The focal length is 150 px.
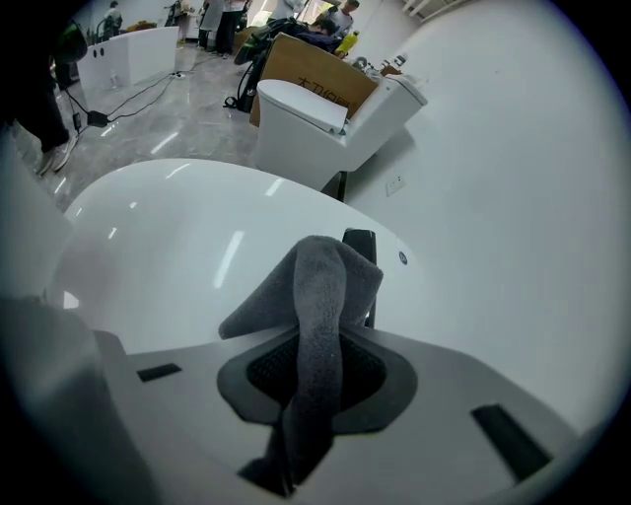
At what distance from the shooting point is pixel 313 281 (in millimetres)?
100

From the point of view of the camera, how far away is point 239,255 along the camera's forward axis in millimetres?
135

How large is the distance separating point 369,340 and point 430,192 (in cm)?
41.9

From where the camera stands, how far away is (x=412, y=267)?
20.4 cm

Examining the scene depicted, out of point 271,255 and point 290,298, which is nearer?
point 290,298

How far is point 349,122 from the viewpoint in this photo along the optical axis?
581mm

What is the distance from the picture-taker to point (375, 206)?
537 millimetres

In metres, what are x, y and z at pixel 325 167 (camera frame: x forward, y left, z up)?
(0.614, -0.031, 0.379)

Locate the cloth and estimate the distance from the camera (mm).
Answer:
(320, 287), 98 mm

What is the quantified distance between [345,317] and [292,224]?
11.4 centimetres

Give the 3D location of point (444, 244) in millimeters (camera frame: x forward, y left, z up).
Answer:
(257, -260, 17)

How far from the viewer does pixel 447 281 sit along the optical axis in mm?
228

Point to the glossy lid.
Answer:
(167, 237)

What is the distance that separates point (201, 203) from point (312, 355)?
18.3 cm

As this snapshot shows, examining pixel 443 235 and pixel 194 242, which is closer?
pixel 194 242

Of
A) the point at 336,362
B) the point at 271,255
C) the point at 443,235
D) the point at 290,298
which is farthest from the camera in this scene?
the point at 443,235

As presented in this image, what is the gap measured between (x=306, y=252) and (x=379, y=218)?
0.457 m

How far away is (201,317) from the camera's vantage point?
10.3 centimetres

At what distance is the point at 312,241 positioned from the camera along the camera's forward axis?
0.111 metres
